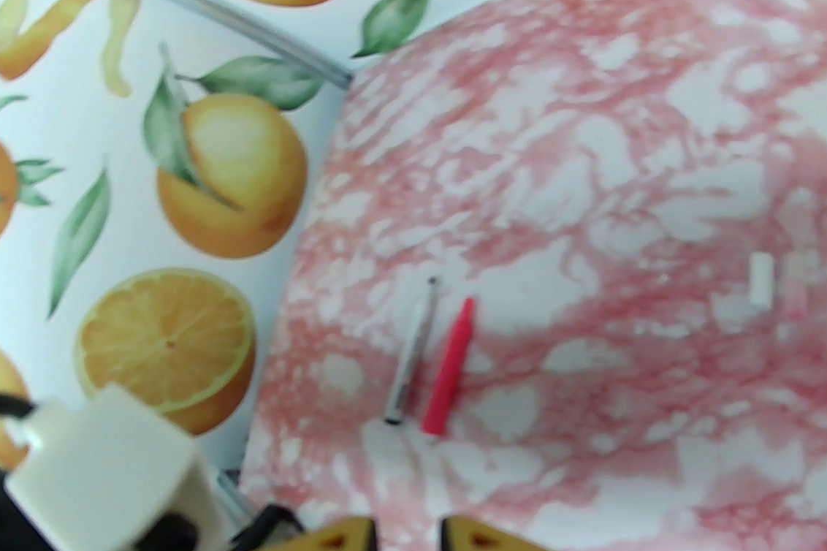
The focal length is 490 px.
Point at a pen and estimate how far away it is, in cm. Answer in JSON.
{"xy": [416, 341], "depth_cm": 43.8}
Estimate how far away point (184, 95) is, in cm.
66.5
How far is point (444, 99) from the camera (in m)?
0.537
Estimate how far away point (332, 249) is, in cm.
62.7
